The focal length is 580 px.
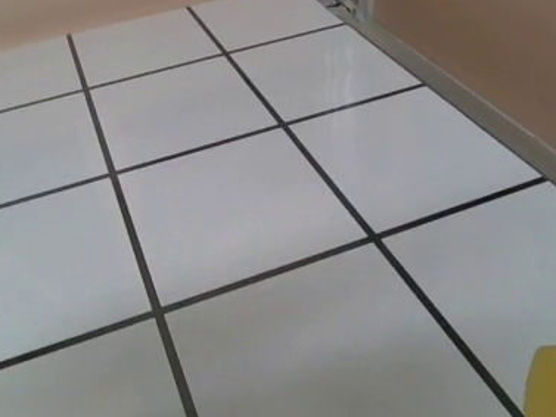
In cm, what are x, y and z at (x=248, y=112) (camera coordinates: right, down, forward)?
(-1.8, -5.8, 34.6)

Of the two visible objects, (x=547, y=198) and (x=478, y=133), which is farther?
(x=478, y=133)

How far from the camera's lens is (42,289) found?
0.249 meters

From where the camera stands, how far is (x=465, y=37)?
0.416 meters

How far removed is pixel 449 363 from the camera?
21.8cm

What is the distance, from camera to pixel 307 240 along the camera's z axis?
0.872 feet

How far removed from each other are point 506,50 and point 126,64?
256 mm

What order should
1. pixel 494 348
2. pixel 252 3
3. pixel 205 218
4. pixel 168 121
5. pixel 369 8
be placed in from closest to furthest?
pixel 494 348, pixel 205 218, pixel 168 121, pixel 252 3, pixel 369 8

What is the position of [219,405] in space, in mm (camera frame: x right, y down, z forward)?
(-21, 69, 208)

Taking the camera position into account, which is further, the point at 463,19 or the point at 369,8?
the point at 369,8

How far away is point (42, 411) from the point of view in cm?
20.7

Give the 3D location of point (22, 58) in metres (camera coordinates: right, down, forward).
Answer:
(-0.192, -0.113, 0.416)

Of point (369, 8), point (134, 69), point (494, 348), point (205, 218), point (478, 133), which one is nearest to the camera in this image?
point (494, 348)

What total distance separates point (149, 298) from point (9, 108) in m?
0.200

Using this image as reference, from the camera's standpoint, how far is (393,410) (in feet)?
0.674

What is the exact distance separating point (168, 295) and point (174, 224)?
43mm

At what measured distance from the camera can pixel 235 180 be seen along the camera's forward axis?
0.299 meters

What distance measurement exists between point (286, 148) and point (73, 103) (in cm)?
14.8

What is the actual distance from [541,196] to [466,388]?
114 mm

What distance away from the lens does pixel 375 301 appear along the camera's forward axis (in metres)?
0.239

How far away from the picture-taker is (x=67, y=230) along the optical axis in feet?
0.907

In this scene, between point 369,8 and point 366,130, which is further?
point 369,8

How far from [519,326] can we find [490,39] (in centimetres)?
23.4
